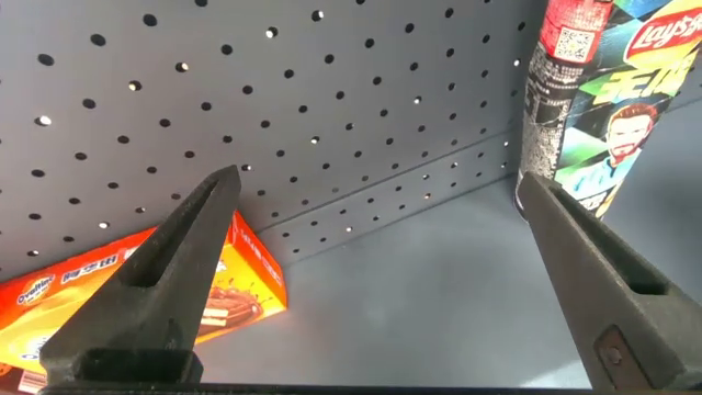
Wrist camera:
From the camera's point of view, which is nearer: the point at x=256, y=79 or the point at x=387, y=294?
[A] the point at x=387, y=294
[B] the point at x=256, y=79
B
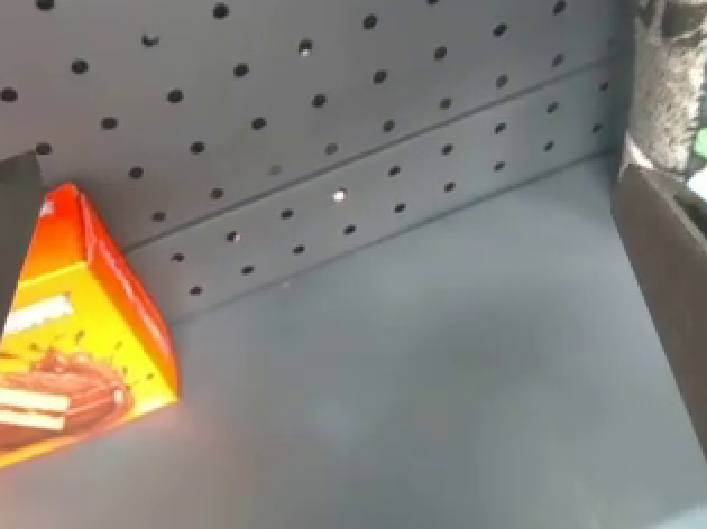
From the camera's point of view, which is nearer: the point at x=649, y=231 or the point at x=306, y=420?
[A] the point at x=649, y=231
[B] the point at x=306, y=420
A
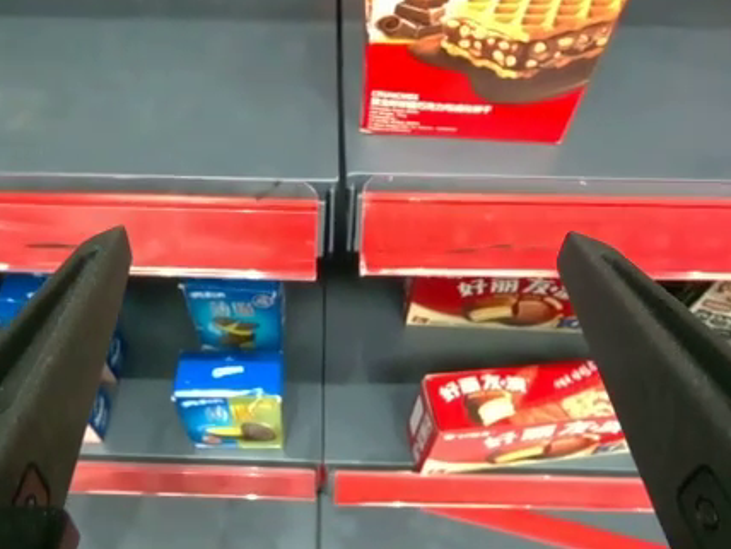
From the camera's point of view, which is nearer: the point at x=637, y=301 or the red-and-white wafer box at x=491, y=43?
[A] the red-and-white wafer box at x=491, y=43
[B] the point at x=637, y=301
B
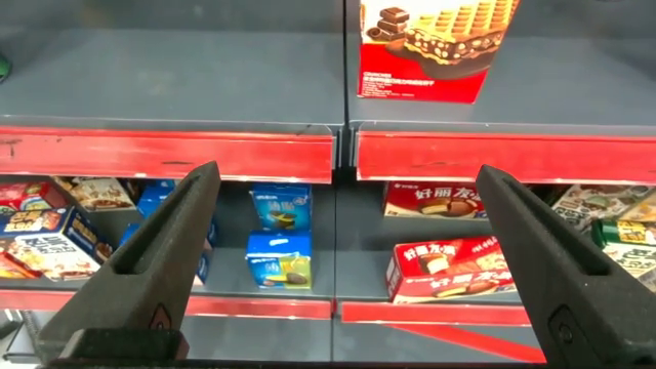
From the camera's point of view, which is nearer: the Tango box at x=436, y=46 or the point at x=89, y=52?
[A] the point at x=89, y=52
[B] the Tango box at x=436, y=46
B
